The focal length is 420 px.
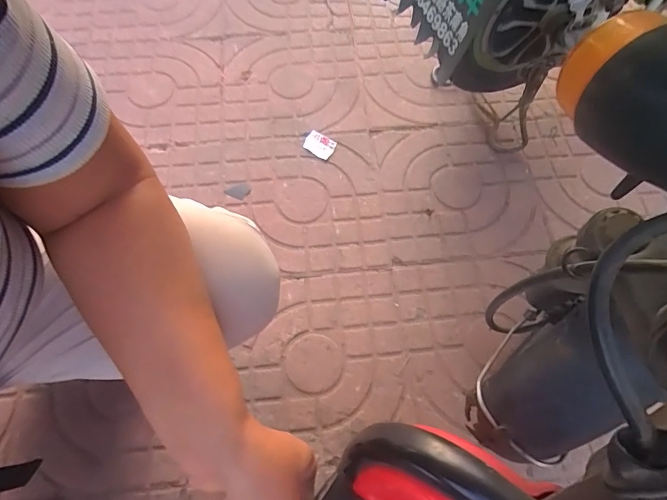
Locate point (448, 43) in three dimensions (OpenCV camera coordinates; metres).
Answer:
(0.156, -0.280, 0.571)

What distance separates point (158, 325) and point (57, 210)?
9.8 centimetres

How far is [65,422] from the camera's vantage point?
62.3 centimetres

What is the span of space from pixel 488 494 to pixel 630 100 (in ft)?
0.75

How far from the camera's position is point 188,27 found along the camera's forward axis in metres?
0.96

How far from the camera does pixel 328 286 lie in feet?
2.36

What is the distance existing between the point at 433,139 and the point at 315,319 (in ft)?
1.43

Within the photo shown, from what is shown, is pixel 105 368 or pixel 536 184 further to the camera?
pixel 536 184

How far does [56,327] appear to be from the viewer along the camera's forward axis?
36.1 centimetres

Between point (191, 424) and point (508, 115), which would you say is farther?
point (508, 115)

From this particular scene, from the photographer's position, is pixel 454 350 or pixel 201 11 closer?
pixel 454 350

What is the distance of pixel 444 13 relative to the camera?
0.56 m

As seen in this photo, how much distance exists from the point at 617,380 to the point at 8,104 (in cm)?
28.7

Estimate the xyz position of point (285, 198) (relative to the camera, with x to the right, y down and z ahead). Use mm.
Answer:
(-89, -95, 781)

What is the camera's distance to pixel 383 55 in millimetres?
929

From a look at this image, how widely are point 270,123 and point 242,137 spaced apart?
0.209ft

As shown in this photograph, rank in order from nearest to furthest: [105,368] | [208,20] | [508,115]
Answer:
[105,368] → [508,115] → [208,20]

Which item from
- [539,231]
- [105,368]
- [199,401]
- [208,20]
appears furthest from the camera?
[208,20]

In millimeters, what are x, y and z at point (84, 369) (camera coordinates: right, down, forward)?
(-228, 110, 386)

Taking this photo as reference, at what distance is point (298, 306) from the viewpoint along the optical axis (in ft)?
2.29

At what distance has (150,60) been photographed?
0.91 meters

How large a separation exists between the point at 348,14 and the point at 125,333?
0.94 meters

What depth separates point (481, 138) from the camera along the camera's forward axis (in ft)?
2.81
